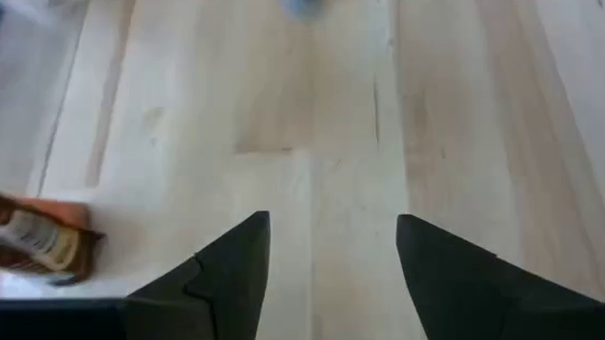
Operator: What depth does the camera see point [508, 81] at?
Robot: 16.7 cm.
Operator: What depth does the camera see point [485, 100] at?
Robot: 16.7 cm.
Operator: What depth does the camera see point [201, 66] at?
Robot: 21.7 cm.
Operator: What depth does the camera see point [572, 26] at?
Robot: 16.7 cm.
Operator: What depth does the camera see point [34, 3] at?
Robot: 28.3 cm.
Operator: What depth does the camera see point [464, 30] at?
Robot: 18.1 cm.
